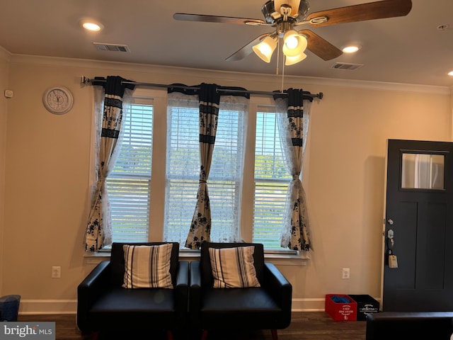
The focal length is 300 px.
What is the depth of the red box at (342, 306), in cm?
319.5
